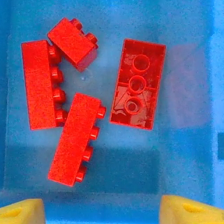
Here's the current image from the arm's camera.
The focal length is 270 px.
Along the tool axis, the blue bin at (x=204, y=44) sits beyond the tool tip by 0.057 meters.
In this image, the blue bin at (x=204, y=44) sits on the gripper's right.
